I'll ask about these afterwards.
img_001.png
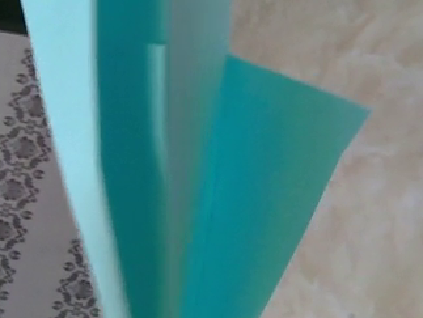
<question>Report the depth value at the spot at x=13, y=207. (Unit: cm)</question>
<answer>The depth is 68.8 centimetres.</answer>
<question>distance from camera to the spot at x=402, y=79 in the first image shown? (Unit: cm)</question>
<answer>The spot at x=402, y=79 in the first image shown sits about 31.2 centimetres away.</answer>
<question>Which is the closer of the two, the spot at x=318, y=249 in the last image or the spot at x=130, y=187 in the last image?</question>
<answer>The spot at x=130, y=187 in the last image.</answer>
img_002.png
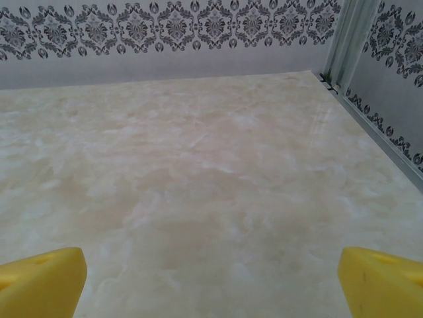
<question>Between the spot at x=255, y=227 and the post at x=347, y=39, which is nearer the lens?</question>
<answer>The spot at x=255, y=227, it seems.</answer>
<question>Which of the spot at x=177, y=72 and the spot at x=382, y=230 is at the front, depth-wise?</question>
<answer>The spot at x=382, y=230, by the look of it.</answer>
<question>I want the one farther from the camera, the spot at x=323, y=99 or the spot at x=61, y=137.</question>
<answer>I think the spot at x=323, y=99.</answer>
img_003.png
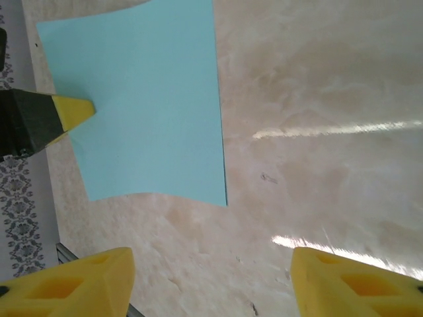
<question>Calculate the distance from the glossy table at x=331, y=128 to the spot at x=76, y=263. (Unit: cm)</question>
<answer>Straight line: 14.0 centimetres.</answer>
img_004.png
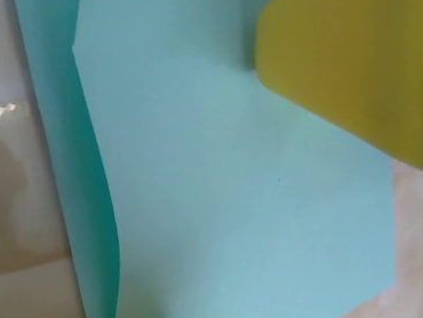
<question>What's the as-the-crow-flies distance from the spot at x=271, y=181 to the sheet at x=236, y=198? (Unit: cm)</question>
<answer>That's roughly 1.1 centimetres.</answer>
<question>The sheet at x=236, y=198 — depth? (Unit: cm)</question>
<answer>Depth: 10.0 centimetres.</answer>
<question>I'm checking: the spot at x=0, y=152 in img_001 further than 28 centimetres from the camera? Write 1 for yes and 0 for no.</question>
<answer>1</answer>
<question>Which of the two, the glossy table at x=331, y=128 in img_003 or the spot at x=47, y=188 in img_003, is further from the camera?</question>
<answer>The spot at x=47, y=188 in img_003 is more distant.</answer>
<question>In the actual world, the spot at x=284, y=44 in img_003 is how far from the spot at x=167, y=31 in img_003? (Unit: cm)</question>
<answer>Just about 12.8 centimetres.</answer>
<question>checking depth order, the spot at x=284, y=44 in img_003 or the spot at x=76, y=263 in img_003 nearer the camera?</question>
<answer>Closer: the spot at x=76, y=263 in img_003</answer>
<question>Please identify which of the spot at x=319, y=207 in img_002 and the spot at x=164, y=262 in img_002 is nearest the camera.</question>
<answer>The spot at x=164, y=262 in img_002 is nearer the lens.</answer>
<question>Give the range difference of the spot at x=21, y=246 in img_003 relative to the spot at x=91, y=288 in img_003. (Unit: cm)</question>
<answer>60.5 centimetres behind.</answer>
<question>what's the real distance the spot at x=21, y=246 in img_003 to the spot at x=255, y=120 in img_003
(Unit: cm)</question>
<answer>approx 75.7 centimetres</answer>
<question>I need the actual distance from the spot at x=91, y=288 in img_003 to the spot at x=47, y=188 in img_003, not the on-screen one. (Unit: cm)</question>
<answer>Approximately 75.7 centimetres.</answer>
